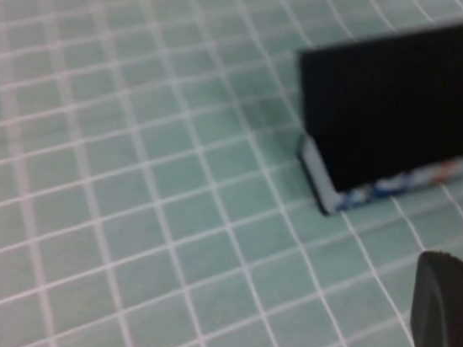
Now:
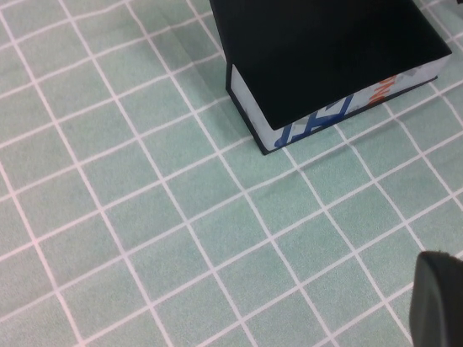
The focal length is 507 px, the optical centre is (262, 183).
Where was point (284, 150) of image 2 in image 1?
[343, 214]
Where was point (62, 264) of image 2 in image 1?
[130, 288]
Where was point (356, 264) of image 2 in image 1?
[400, 329]
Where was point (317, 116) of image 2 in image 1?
[380, 189]
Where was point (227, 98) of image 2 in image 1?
[297, 162]
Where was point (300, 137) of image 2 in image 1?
[360, 205]
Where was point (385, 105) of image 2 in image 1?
[444, 188]
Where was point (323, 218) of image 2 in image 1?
[373, 281]
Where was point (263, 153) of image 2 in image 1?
[323, 214]
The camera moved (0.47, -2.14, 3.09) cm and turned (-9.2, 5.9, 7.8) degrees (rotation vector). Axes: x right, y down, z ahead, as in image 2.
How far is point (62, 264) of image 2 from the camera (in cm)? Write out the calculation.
Match in image 1: (130, 288)
Lens distortion: small
Without the rotation = (130, 288) rotated by (9.2, -5.9, -7.8) degrees = (87, 228)
Disparity in y = 228 - 264 = -36 px
Pixels from centre = 228 - 183 = 45 px
Depth = (focal length * move down - pixels from centre * move ahead) / disparity = (507 * (-2.14) - 45 * 3.09) / (-36) = (-1084.98 - 139.05) / (-36) = -1224.03 / (-36) = 34.0 cm
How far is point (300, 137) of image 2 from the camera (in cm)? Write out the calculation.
Match in image 1: (360, 205)
Lens distortion: small
Without the rotation = (360, 205) rotated by (9.2, -5.9, -7.8) degrees = (304, 114)
Disparity in y = 114 - 137 = -23 px
Pixels from centre = 114 - 183 = -69 px
Depth = (focal length * move down - pixels from centre * move ahead) / disparity = (507 * (-2.14) - (-69) * 3.09) / (-23) = (-1084.98 - (-213.21)) / (-23) = -871.77 / (-23) = 37.9 cm
